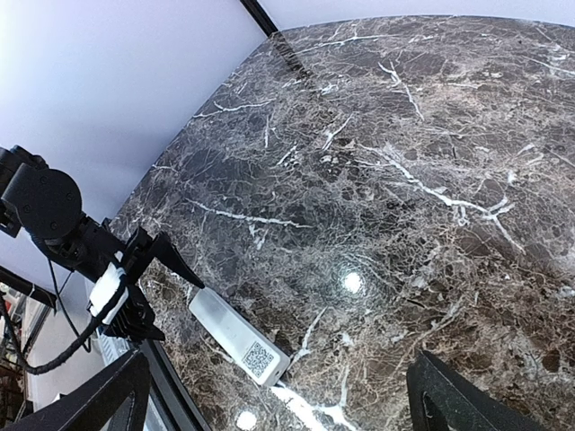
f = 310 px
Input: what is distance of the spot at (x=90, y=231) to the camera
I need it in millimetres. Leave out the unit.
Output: 270
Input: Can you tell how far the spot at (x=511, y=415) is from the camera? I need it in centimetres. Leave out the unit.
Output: 4.8
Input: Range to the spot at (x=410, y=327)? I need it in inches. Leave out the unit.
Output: 8.9
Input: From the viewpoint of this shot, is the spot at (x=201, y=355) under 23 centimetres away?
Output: No
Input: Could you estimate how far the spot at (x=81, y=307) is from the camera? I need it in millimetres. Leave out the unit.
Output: 566
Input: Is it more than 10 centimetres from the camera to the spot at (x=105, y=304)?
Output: Yes
